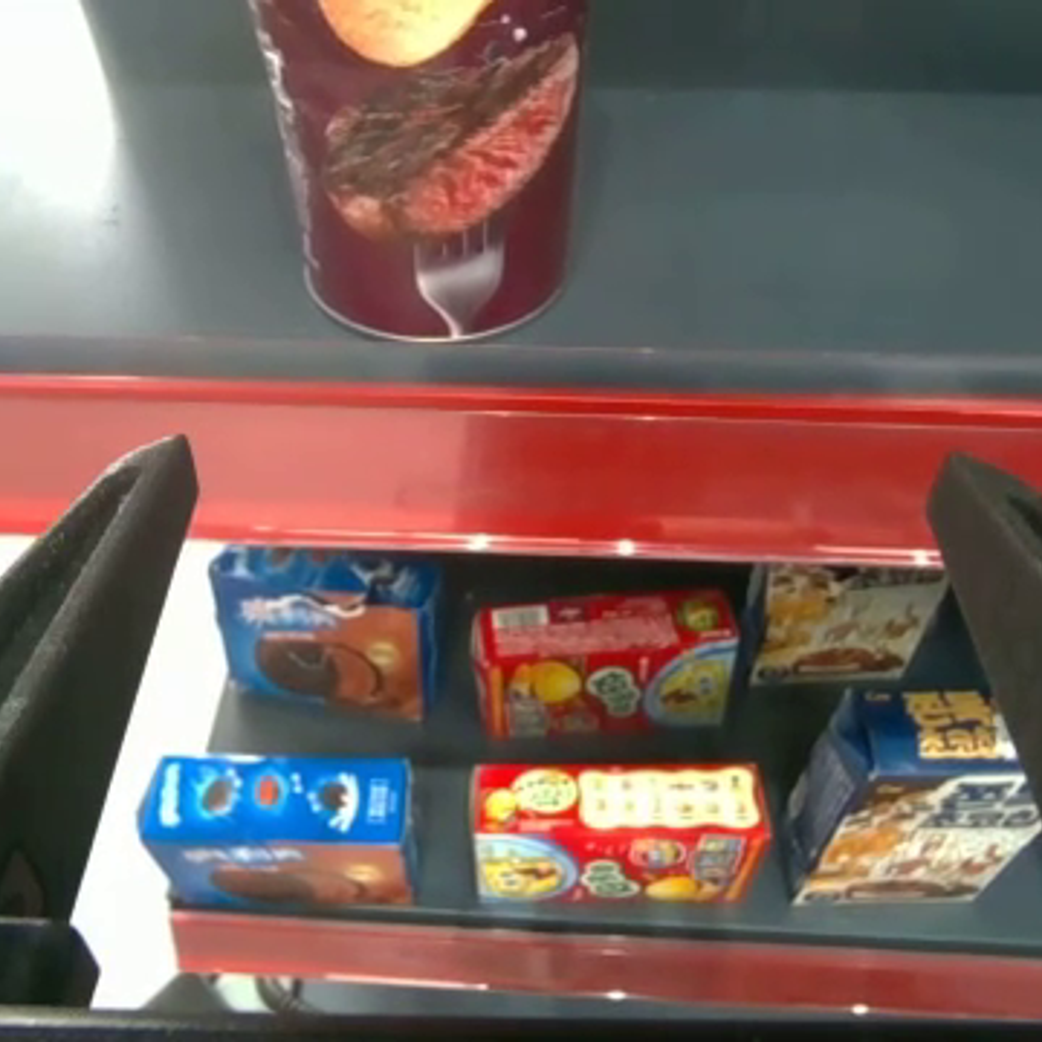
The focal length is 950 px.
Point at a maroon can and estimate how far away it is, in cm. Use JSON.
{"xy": [424, 85], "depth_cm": 17.2}
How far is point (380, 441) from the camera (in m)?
0.21
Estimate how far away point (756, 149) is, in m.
0.27
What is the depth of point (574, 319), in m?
0.22
